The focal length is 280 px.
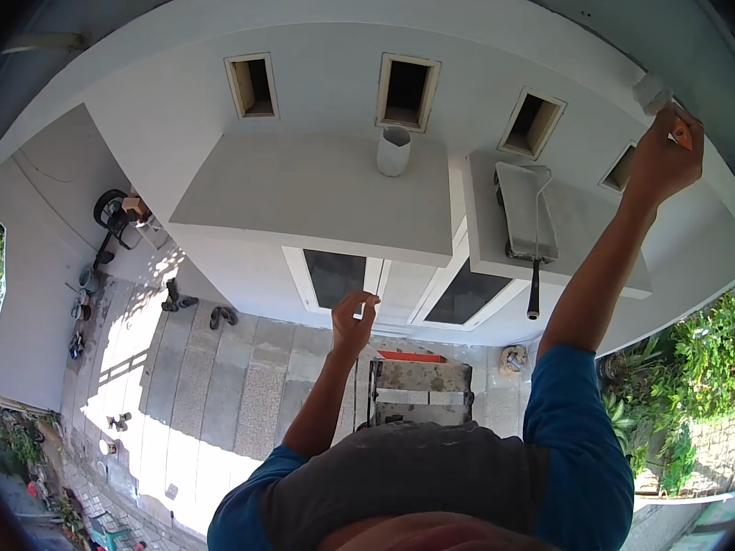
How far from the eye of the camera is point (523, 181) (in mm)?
708

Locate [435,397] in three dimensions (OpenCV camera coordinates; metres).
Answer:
(0.645, 1.174, 2.492)

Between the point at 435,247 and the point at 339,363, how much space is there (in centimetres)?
35.3

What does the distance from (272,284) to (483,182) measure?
5.272 feet

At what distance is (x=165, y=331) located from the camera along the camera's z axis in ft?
7.922

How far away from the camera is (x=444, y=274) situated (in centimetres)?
159.5

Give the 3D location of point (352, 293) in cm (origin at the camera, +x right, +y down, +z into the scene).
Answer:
(-2.6, 3.2, 49.6)

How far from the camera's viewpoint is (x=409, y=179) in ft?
2.412

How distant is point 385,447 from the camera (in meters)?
0.270

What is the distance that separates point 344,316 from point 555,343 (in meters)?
0.351

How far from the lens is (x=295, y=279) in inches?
72.62

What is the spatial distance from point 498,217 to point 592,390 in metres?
0.560

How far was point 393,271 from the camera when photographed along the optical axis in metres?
1.557

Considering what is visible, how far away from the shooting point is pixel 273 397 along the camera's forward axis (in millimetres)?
2353

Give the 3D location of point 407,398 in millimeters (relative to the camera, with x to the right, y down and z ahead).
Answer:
(364, 1137, 2435)

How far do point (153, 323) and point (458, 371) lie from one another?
3082 millimetres

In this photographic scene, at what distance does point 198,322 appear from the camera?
99.04 inches

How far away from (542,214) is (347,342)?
23.99 inches
